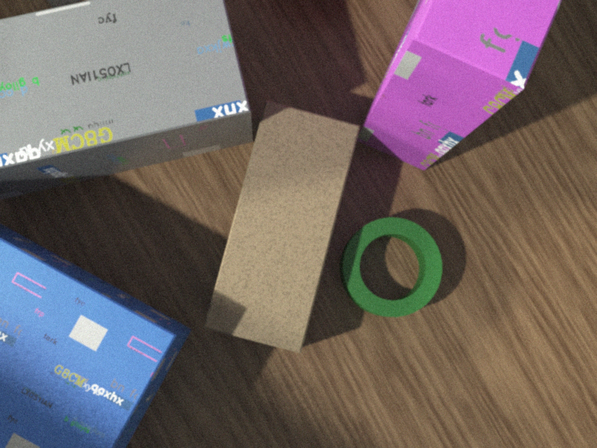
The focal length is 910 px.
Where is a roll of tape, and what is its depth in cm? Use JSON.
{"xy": [422, 252], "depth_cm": 43.9}
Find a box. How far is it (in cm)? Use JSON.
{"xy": [282, 227], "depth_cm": 41.5}
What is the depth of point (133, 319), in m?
0.371
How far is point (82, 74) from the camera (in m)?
0.384
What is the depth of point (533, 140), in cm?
46.5
